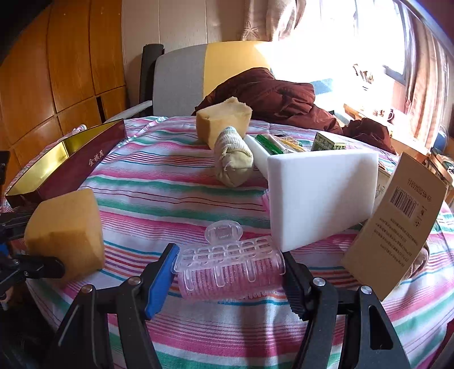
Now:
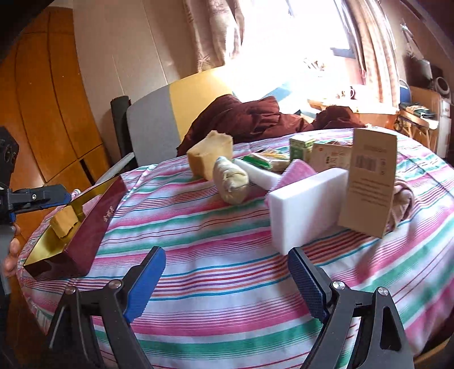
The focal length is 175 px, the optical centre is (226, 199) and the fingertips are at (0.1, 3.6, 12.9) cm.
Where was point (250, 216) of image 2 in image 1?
[240, 207]
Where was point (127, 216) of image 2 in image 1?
[113, 165]
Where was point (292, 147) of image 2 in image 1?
[316, 143]
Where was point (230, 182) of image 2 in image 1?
[229, 160]
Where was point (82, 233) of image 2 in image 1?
[63, 173]
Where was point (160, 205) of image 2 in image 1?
[150, 162]
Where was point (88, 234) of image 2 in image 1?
[68, 175]
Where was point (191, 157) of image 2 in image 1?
[200, 118]
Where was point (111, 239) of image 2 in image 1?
[88, 187]
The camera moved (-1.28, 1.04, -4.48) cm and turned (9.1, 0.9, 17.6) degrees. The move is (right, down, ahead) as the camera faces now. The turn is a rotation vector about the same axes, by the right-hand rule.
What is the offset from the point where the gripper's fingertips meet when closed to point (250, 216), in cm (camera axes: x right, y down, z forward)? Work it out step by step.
Match in image 1: (240, 207)
Lens distortion: small
Without the rotation = (240, 207) rotated by (-9.1, -0.9, -17.6) degrees = (244, 231)
Disparity in y = 231 - 216 = 15 px
Pixels from centre = 231 - 199 = 32 px
Depth = (focal length × move down - pixels from centre × move ahead) / disparity = (175 × 1.04 - 32 × (-4.48)) / 15 = (182 - (-143.36)) / 15 = 325.36 / 15 = 21.7 cm
Right of the camera = (x - centre x) × depth / focal length = (250 - 226) × 21.7 / 175 = 3.0 cm
Down from the camera = (y - centre y) × depth / focal length = (216 - 199) × 21.7 / 175 = 2.1 cm
Offset = (right, down, depth) - fingertips = (3.0, 2.1, 21.7) - (0.1, 3.6, 12.9) = (2.9, -1.5, 8.8) cm
Between the fingers? no
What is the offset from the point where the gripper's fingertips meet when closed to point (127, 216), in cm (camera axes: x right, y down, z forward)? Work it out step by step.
Match in image 1: (113, 165)
Lens distortion: too large to triangulate
Depth ≈ 29.3 cm
Right of the camera ≈ -18.8 cm
Down from the camera ≈ 3.2 cm
Offset = (right, down, depth) - fingertips = (-18.8, 3.2, 29.3) - (0.1, 3.6, 12.9) = (-18.9, -0.4, 16.4) cm
Between the fingers? no
